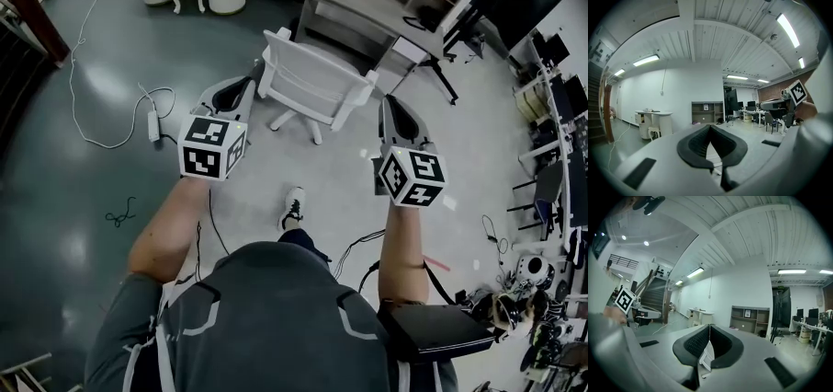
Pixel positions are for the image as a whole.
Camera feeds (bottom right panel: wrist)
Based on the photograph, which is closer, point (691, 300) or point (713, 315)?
point (713, 315)

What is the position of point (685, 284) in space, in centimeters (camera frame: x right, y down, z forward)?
(-204.5, -86.6, 435.0)

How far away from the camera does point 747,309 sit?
4.143 ft

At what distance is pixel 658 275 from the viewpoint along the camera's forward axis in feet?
12.206

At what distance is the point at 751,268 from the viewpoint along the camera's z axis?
4.423 feet

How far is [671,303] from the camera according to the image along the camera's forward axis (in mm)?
4414

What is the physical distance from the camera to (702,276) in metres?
2.899

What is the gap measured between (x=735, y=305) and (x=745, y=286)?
57.6cm

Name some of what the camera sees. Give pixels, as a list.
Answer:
- chair (706, 353)

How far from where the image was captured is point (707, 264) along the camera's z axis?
2274 millimetres

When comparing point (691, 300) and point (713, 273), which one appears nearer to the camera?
point (713, 273)

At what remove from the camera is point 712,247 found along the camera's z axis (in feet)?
4.782

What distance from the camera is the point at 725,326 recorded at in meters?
1.567

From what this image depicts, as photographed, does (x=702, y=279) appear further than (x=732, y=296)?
Yes

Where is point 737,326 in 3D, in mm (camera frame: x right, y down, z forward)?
(715, 812, 1338)

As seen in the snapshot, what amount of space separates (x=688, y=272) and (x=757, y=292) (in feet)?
10.417

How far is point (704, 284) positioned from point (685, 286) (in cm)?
238.6

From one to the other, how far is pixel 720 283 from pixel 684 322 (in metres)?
2.311
